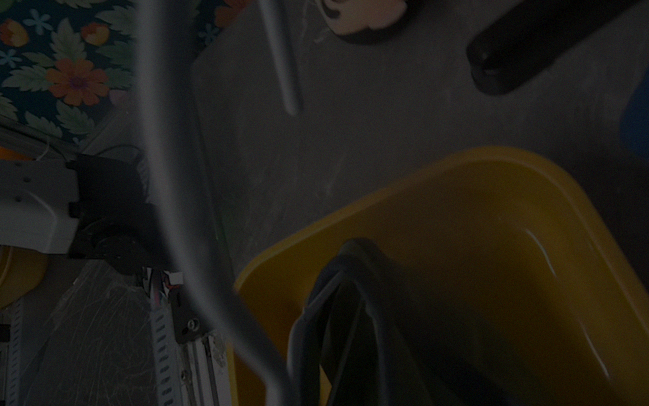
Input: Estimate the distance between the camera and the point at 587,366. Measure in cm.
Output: Approximately 24.0 centimetres
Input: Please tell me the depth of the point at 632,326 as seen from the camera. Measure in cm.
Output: Approximately 19.6 centimetres
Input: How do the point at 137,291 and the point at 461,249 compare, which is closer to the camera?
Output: The point at 461,249
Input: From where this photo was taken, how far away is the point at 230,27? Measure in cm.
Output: Approximately 53.0 centimetres
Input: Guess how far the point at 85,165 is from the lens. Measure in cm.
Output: Approximately 33.1 centimetres
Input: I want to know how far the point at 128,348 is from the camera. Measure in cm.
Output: Approximately 46.0 centimetres
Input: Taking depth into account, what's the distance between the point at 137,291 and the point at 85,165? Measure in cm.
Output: Approximately 20.2 centimetres
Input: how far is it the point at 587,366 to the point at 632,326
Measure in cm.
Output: Approximately 5.5 centimetres
